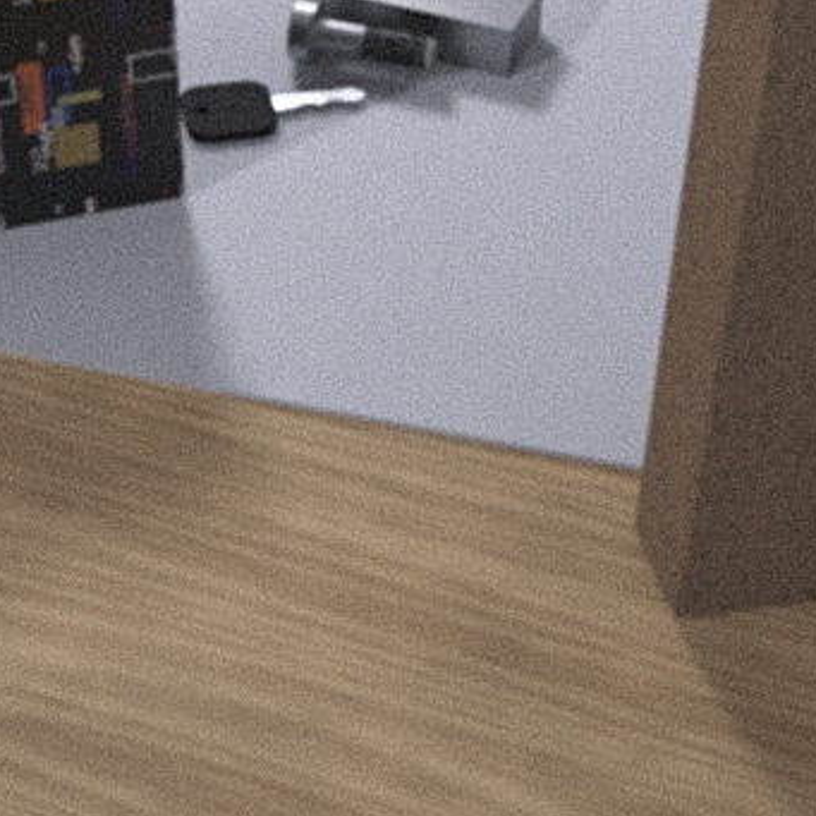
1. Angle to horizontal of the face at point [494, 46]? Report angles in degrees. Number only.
90
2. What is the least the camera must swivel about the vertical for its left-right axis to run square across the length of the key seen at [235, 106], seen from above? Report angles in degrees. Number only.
75
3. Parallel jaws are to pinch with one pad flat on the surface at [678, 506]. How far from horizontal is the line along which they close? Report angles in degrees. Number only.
0
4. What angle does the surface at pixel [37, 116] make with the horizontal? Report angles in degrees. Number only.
90
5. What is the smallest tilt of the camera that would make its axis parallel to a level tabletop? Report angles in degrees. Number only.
42
